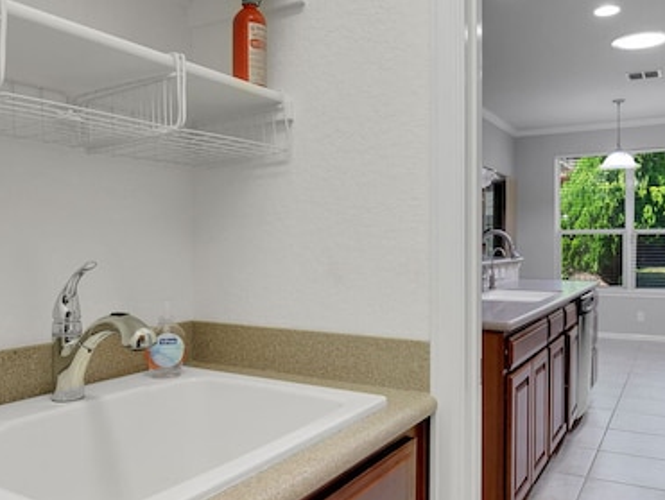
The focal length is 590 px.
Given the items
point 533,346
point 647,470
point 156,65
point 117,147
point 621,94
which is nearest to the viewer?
point 156,65

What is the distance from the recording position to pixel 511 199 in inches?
271

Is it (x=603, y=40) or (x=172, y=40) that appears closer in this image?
(x=172, y=40)

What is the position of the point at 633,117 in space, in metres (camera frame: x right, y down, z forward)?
(3.24, -1.43, 6.23)

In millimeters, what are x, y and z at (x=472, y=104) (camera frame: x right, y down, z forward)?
(289, -299, 1203)

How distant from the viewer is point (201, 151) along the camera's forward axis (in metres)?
1.34

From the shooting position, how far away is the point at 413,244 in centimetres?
121

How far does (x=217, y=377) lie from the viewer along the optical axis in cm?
129

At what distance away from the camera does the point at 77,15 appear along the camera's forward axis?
125cm

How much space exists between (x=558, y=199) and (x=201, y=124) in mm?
6176

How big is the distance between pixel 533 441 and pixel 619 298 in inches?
189

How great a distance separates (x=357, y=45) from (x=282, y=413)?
2.59 ft

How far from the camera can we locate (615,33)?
147 inches

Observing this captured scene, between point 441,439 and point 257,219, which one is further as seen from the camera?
point 257,219

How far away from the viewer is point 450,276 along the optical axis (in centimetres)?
116

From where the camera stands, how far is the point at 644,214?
6.47 metres

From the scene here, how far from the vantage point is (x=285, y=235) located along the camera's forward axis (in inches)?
54.2

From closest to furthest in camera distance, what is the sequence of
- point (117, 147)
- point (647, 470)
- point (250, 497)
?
point (250, 497) → point (117, 147) → point (647, 470)

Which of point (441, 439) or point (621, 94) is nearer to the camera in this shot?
point (441, 439)

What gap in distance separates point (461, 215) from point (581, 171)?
6.29 metres

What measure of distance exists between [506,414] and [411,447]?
1.06m

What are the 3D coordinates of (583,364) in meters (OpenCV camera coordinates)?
(1.45, 0.66, 3.36)

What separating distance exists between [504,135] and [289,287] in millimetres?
5904
